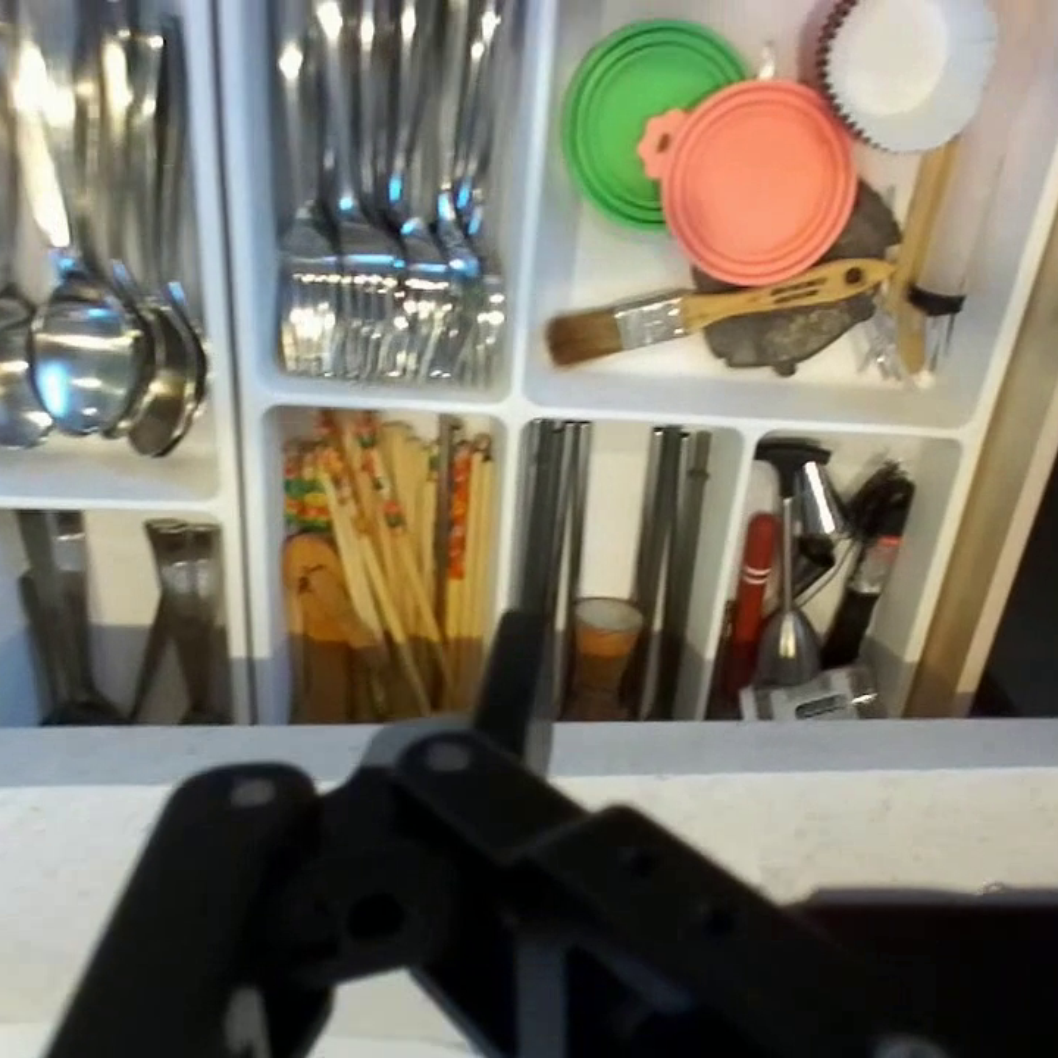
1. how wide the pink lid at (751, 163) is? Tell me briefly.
Just about 3.6 inches.
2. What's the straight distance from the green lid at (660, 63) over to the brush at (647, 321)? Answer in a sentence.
They're about 4.6 inches apart.
